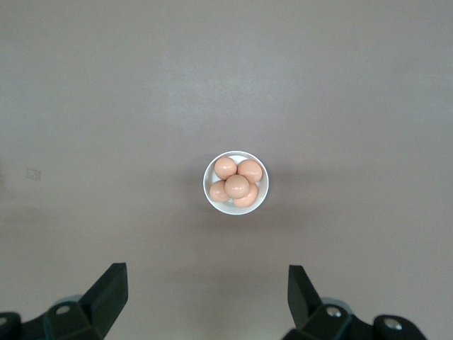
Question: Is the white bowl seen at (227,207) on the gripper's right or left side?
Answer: Right.

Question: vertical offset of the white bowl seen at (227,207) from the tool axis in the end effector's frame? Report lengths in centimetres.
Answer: 4.8 cm down.

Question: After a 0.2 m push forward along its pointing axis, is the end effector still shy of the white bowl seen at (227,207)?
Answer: Yes.

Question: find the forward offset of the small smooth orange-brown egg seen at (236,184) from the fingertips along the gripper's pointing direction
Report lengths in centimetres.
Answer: 30.4 cm.

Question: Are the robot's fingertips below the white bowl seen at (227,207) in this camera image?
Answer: Yes.

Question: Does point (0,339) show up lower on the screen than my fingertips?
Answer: Yes.

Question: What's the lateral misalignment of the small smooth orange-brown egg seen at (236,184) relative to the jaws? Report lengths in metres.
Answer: 0.028 m right.

